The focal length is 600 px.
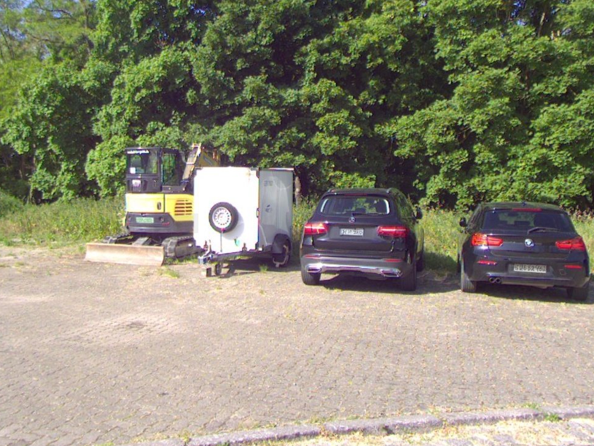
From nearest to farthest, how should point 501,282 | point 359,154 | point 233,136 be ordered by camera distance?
1. point 501,282
2. point 233,136
3. point 359,154

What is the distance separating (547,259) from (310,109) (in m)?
15.2

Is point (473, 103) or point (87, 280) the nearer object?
point (87, 280)

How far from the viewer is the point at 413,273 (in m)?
11.9

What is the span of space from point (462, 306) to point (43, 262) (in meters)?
8.10

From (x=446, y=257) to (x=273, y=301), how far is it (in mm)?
6071

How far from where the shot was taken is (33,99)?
25876 mm

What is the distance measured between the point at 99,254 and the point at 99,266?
5.02ft

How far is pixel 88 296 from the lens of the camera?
8810mm

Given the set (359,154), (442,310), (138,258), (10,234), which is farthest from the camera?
(359,154)

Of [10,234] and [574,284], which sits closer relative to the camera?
[574,284]

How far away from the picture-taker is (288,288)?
9619mm

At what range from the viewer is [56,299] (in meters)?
8.41

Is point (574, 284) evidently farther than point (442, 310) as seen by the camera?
Yes

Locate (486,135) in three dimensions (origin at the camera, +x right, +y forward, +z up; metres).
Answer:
(6.37, 21.66, 2.88)

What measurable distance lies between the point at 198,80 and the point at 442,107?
10.0m

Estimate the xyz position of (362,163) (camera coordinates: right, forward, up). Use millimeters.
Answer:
(2529, 24471, 2263)

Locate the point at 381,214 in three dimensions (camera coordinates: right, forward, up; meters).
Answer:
(1.27, 9.64, 0.14)

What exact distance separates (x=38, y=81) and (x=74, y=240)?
1163cm

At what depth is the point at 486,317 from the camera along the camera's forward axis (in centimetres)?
805

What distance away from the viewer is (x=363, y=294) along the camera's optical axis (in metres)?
9.36

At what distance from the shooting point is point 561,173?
69.6 ft

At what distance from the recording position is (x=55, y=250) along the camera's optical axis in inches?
554
